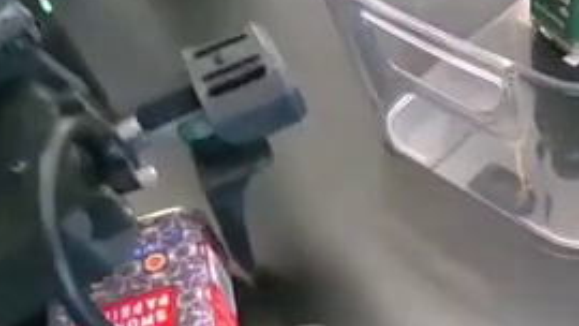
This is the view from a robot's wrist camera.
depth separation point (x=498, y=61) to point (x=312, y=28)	0.232 m
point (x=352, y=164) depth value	0.374 m
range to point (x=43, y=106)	0.234 m
